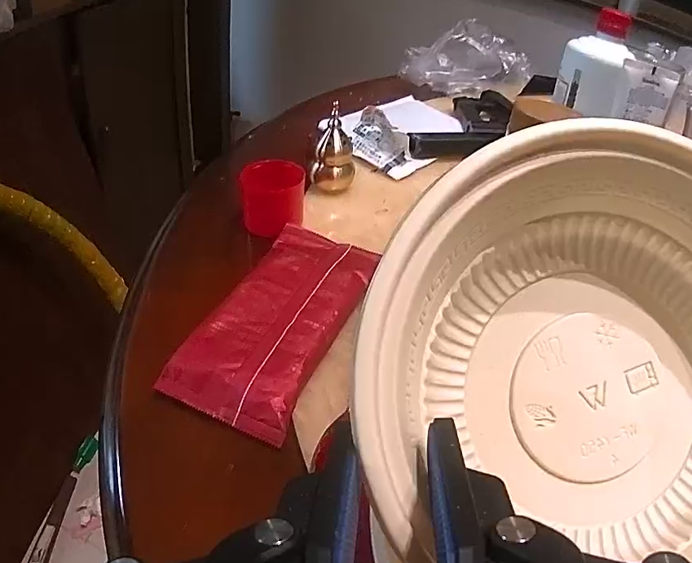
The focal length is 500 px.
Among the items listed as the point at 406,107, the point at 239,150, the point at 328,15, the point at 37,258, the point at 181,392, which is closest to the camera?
the point at 181,392

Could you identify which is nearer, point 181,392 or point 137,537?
point 137,537

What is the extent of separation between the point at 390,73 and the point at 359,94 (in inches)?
42.34

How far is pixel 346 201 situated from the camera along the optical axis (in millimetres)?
449

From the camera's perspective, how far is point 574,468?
0.435 feet

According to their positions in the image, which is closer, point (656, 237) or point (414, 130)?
point (656, 237)

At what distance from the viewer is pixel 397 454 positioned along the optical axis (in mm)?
103

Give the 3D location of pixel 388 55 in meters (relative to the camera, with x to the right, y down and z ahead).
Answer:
(0.130, -0.767, 1.578)

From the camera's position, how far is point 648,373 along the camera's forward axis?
14.0 centimetres

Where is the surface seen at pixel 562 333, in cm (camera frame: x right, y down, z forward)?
(6.8, 1.6, 14.8)

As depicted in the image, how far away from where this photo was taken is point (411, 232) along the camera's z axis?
0.391 feet

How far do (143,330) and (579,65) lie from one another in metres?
0.412

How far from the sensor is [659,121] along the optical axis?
33.0cm

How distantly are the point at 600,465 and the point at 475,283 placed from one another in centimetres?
6.9

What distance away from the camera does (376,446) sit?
10.2 centimetres

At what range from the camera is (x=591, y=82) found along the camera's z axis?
37.3 cm

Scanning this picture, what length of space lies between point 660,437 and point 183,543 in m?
0.215

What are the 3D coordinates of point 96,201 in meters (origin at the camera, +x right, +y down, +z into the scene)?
(-0.605, -0.194, 1.099)

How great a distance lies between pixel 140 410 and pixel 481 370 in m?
0.210

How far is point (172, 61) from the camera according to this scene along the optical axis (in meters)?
1.310

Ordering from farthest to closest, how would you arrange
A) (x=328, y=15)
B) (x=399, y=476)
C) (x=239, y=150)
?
(x=328, y=15)
(x=239, y=150)
(x=399, y=476)

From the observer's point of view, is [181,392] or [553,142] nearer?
[553,142]

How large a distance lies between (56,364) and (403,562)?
1.052 m
